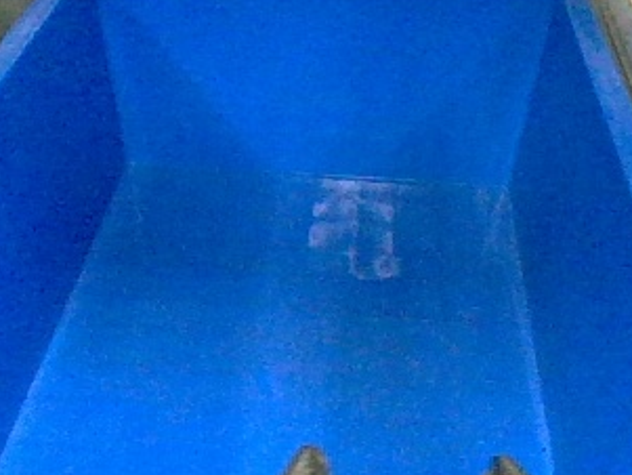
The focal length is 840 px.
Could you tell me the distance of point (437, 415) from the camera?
20.17 inches

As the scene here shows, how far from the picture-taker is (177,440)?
490 millimetres

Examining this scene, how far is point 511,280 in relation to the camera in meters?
0.614

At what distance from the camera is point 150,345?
1.815 ft

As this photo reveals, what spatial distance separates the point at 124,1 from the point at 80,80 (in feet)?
0.256

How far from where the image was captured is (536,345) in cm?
55.3

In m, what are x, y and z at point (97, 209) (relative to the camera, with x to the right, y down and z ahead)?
(-0.167, -0.021, 0.648)

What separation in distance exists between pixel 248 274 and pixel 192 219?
0.082 metres

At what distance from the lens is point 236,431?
1.634 feet

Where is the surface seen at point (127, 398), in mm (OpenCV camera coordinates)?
(-117, 100, 514)

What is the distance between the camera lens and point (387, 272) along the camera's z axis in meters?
0.620

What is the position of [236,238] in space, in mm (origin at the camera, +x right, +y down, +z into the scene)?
(-61, 2, 649)

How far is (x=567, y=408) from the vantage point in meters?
0.474

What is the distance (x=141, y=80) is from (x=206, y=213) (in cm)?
11.7

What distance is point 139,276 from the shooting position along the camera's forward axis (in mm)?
611
